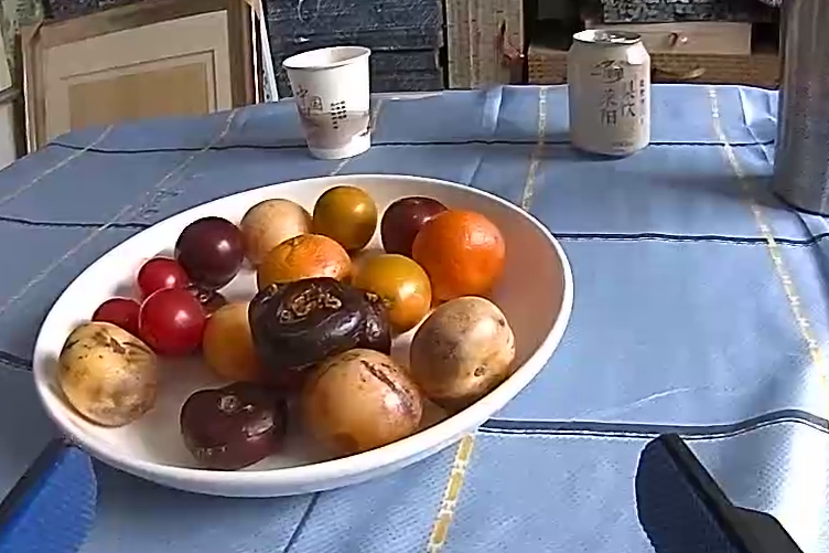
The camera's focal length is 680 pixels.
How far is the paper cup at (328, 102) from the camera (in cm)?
56.5
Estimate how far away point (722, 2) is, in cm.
115.5
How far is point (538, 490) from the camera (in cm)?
23.5
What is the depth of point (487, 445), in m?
0.260
